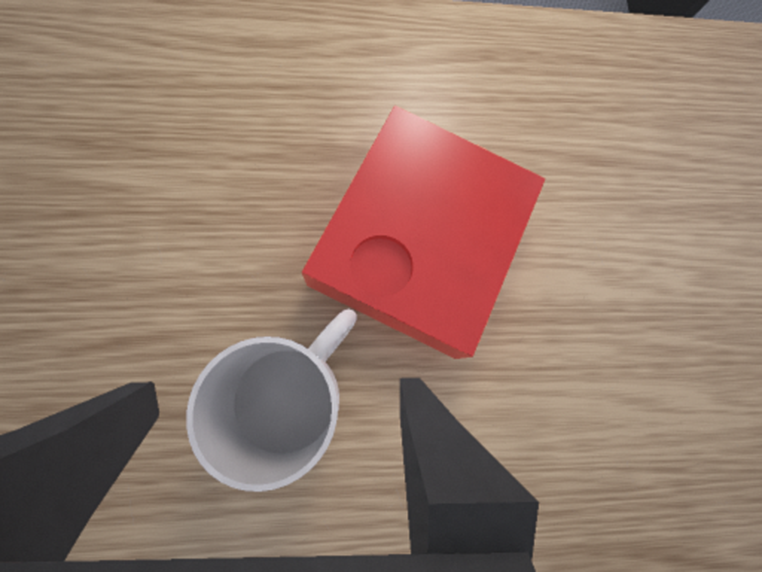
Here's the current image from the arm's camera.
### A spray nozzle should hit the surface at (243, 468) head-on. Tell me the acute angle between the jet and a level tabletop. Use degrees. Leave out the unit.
0

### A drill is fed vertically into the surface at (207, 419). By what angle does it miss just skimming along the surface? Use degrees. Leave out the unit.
0

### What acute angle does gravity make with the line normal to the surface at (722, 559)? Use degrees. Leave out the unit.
0

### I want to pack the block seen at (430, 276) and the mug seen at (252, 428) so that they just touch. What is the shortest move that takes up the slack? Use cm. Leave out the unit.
0.9

